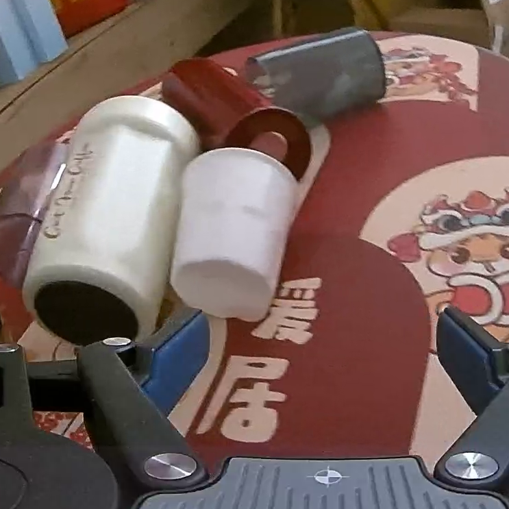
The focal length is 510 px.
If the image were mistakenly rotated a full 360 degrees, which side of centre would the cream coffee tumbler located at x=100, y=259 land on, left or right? left
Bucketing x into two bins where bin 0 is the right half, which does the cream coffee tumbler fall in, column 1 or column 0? column 1
